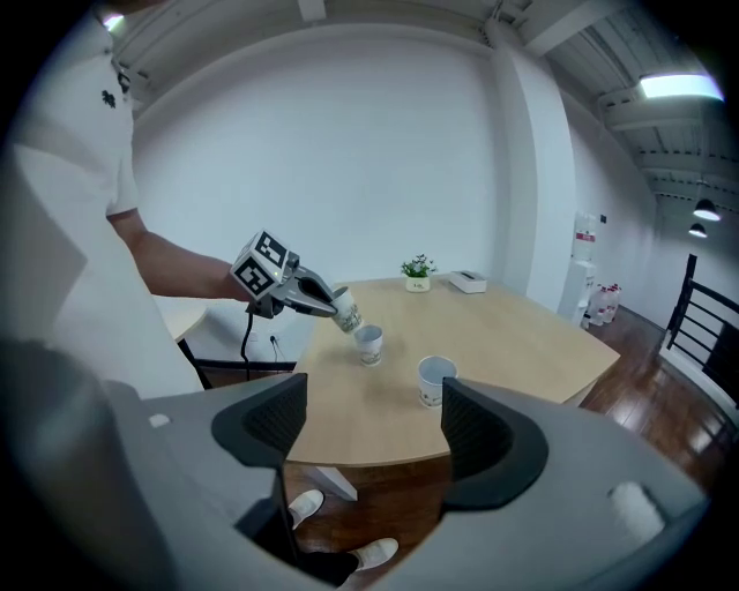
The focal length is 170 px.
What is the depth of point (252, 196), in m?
0.894
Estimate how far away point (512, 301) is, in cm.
71.3
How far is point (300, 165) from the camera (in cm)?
85.8
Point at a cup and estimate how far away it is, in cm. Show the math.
Pixel: (367, 339)
Endpoints: (368, 324), (368, 366)
Size in the image = 366 - 324 = 42 px
Actual size ≈ 11.0 cm
Depth = focal length · actual size / size in the image = 170 · 11.0 / 42 = 44.5 cm
